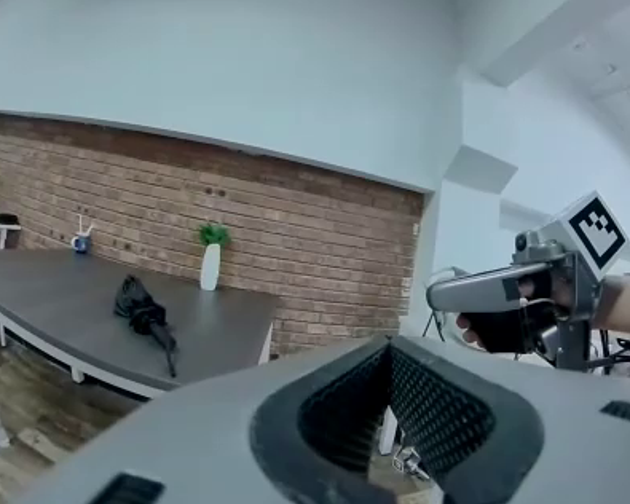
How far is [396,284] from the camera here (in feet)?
4.20

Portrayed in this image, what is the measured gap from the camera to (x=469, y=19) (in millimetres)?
959

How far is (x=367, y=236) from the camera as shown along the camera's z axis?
4.164 ft

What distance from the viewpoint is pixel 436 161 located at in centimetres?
111.8

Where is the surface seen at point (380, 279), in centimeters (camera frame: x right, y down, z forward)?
(34.8, 15.8, 127.7)

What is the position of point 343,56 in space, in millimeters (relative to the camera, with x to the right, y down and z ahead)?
(93, -1078, 1085)

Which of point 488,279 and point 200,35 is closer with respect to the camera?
point 488,279

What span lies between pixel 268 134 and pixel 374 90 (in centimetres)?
61.5

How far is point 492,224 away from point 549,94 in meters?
1.58

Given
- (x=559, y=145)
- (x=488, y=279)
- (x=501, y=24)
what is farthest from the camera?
(x=559, y=145)

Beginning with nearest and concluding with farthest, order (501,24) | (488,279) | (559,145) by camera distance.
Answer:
(488,279), (501,24), (559,145)

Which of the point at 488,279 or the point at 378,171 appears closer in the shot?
the point at 488,279

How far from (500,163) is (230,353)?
1.38 m

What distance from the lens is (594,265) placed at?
0.11 meters

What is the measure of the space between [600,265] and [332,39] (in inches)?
61.93

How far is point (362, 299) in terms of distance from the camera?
1276mm

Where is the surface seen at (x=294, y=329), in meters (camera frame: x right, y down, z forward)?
(-0.115, 0.398, 1.267)

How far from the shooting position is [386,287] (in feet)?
4.20

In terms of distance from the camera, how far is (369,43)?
108.4cm

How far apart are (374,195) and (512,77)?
110.4 cm

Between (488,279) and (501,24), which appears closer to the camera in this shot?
(488,279)

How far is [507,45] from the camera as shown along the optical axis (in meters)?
0.68

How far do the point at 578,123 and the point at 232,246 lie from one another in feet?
10.02
